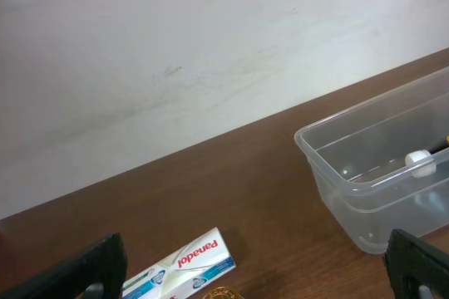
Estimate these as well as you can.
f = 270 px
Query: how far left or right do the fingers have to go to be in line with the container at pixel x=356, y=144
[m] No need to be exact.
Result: Right 0.12 m
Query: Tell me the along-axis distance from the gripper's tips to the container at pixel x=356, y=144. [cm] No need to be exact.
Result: Approximately 22 cm
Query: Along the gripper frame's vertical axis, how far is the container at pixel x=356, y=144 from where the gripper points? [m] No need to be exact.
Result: Down 0.06 m
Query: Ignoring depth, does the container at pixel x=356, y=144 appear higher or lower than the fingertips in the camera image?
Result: Higher
